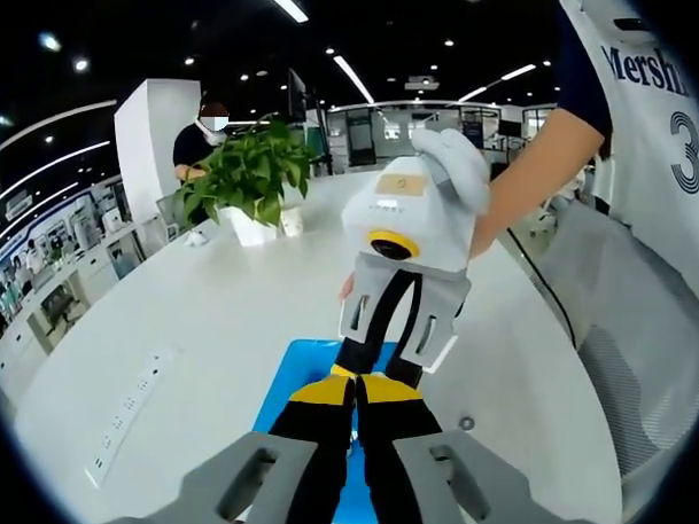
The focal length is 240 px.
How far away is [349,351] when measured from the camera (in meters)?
0.165

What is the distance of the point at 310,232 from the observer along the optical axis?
2.167 feet

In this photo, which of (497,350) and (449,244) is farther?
(497,350)

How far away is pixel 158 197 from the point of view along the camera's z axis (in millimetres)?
2085

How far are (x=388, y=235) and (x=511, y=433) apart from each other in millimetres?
218

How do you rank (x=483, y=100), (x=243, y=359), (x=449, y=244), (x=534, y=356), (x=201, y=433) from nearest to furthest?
(x=449, y=244), (x=201, y=433), (x=534, y=356), (x=243, y=359), (x=483, y=100)

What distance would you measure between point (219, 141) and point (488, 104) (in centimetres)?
589.8

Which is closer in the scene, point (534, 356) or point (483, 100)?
point (534, 356)

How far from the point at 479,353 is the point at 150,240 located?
3211mm

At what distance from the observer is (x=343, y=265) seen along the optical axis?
0.472 m

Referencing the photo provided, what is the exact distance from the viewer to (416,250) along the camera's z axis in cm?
11.9

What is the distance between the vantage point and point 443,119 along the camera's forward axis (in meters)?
4.646

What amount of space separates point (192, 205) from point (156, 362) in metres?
0.360

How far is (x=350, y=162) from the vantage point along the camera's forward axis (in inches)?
213.77

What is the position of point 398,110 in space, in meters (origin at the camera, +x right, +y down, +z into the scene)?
(1.121, -3.495, 4.707)

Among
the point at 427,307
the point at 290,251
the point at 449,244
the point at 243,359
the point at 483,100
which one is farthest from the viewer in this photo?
the point at 483,100

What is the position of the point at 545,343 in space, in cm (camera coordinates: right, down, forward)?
(25.1, 10.3, 22.1)

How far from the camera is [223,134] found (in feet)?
3.896

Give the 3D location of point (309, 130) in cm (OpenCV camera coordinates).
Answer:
(-29.4, -96.3, 156.2)

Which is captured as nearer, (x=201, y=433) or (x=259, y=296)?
(x=201, y=433)

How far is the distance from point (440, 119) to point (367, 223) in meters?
6.003

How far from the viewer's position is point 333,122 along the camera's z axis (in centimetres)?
499.0

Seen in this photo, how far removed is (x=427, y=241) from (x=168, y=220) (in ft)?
9.604
